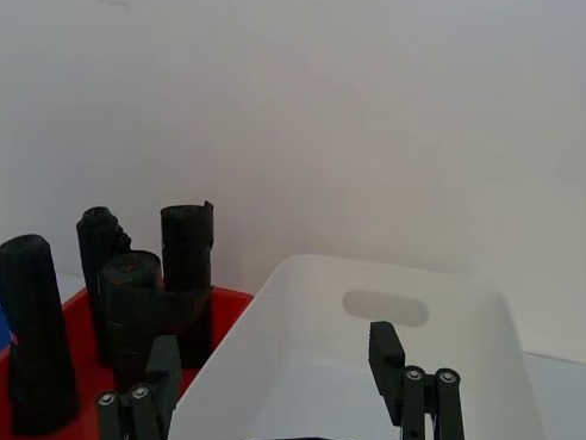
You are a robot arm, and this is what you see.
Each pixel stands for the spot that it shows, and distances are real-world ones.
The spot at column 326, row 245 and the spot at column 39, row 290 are 300 millimetres apart.
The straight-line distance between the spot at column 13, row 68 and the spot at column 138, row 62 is 177 millimetres.
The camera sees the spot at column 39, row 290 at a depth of 347 millimetres.
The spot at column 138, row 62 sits 508 millimetres from the camera.
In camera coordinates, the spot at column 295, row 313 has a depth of 469 millimetres.
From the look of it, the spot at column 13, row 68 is 548 millimetres from the camera.
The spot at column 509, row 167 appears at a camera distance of 459 millimetres.
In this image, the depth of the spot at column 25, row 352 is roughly 357 millimetres.
